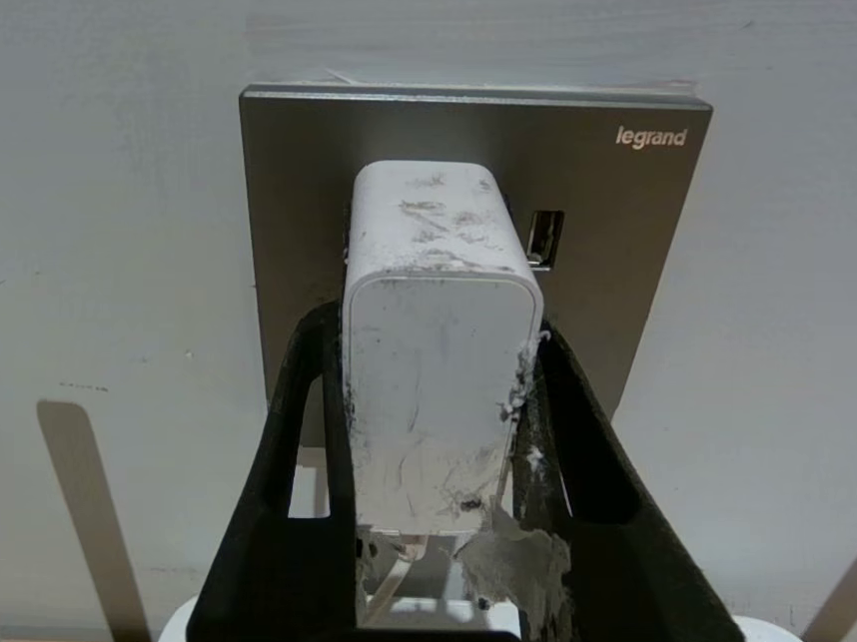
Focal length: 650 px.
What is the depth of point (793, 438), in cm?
17.9
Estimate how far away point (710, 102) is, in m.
0.130
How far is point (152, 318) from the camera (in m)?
0.162
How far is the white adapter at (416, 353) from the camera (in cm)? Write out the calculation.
Physical size ~ 3.0 cm
Edge pixels: (342, 353), (536, 353)
Apparent size = 536 - 342 = 194 px
Depth = focal length * physical size / apparent size = 650 * 3.0 / 194 = 10.1 cm
